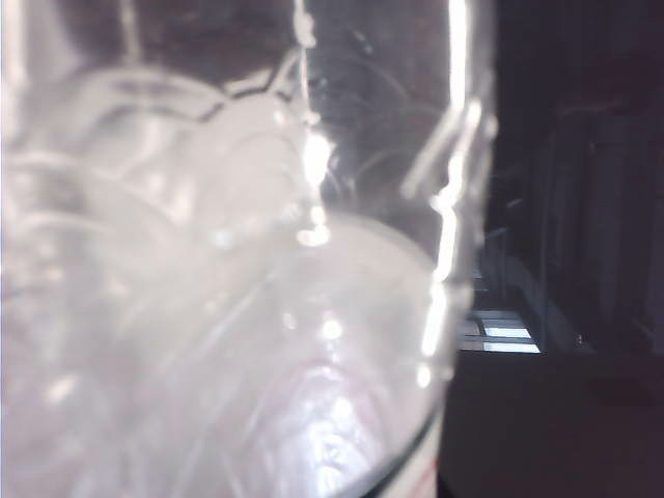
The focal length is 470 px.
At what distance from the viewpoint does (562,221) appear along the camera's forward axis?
448 millimetres

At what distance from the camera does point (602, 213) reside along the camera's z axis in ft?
1.459

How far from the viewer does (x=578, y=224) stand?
448mm

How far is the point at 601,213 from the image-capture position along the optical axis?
1.459 feet
